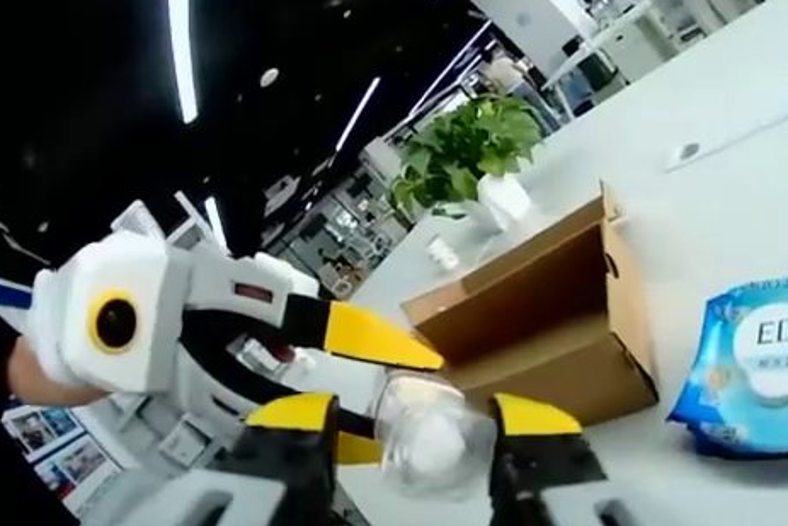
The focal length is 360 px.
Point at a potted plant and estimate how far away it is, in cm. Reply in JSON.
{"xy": [462, 159], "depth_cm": 71.8}
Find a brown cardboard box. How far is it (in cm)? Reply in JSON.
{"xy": [545, 324], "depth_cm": 39.2}
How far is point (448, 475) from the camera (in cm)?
8.3
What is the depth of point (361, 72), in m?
4.574
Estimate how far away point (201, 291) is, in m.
0.153
